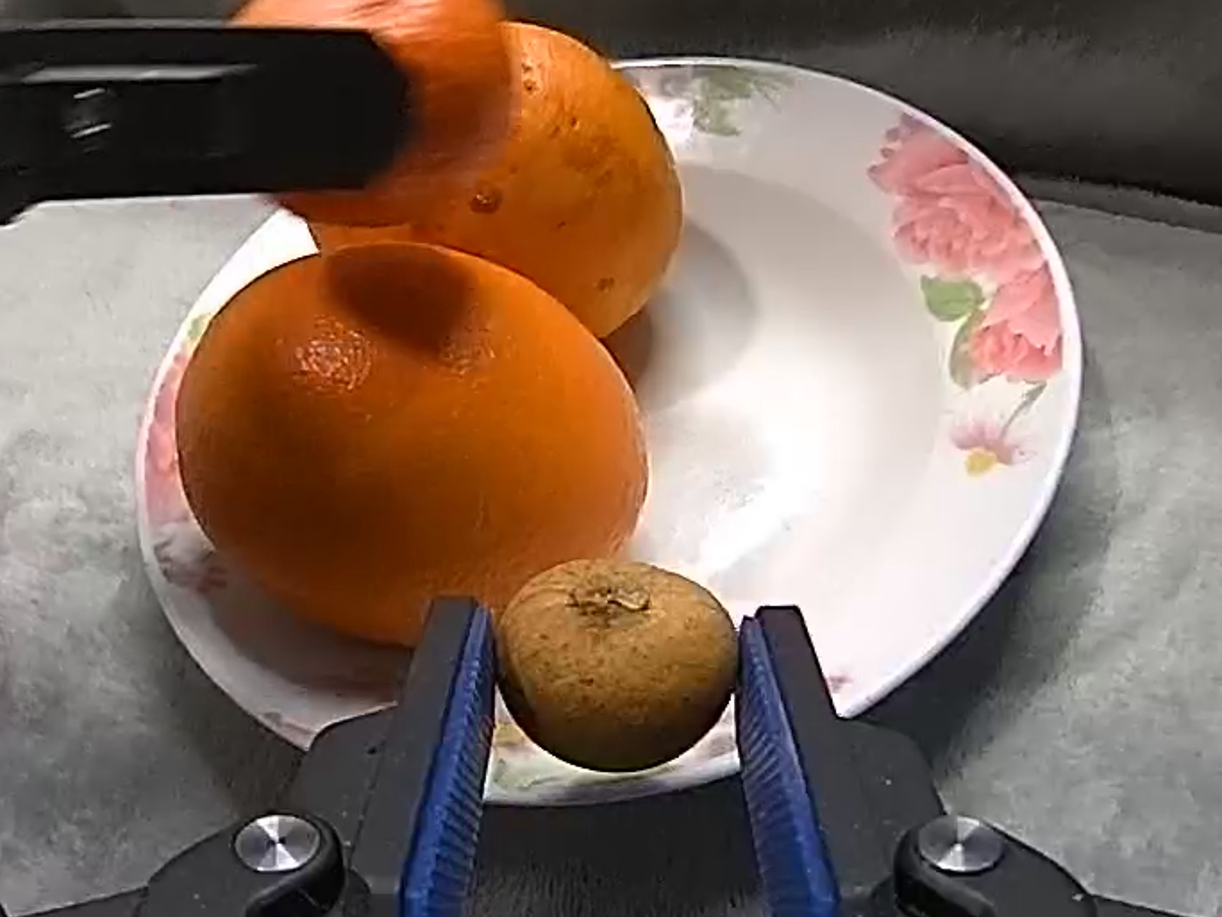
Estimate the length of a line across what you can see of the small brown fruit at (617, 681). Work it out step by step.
Actual span ≈ 2.4 cm
Edge pixels: (617, 560), (617, 773)
Span in the image = 773 - 560 = 213 px
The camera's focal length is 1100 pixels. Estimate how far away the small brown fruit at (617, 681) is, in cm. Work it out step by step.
Distance from the camera = focal length * actual span / span in the image = 1100 * 2.4 / 213 = 12.4 cm
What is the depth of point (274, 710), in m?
0.158
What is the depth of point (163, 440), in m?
0.207
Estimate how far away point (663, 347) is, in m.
0.231
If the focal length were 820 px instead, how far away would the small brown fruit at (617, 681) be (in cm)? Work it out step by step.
Distance from the camera = focal length * actual span / span in the image = 820 * 2.4 / 213 = 9.2 cm
